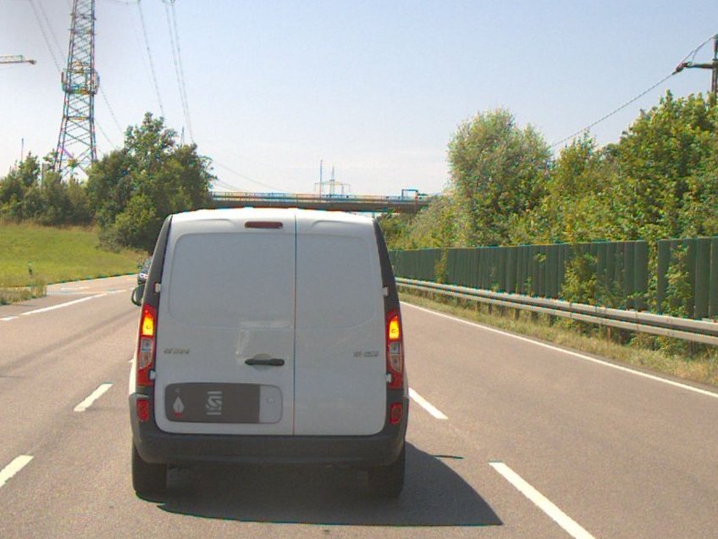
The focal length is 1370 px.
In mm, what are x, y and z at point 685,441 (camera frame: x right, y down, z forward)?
(2790, 1405, 11894)

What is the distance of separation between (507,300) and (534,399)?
20279 mm

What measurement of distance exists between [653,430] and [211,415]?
5.72m

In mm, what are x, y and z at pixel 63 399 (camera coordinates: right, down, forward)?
(-3085, 1293, 14157)

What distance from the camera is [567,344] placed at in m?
26.2

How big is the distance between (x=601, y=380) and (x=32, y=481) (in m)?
10.7

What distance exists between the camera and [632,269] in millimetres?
25619

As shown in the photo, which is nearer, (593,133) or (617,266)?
(617,266)

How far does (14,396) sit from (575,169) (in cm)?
3438

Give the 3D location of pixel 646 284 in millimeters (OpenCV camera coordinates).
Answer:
(5158, 257, 24875)

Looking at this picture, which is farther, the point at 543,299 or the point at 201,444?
the point at 543,299

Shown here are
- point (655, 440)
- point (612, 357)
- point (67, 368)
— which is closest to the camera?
point (655, 440)

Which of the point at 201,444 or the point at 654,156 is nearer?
the point at 201,444

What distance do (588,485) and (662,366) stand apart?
11.8 metres

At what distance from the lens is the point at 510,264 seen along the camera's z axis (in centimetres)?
3683

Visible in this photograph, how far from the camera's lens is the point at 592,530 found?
782 cm

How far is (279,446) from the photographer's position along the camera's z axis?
821cm

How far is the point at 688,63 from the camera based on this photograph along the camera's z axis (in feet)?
159

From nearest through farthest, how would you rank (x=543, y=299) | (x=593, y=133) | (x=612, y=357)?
(x=612, y=357) → (x=543, y=299) → (x=593, y=133)

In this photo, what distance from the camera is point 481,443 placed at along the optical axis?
11.5m

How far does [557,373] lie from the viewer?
18999mm

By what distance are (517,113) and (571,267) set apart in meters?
27.2

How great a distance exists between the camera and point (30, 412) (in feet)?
42.8
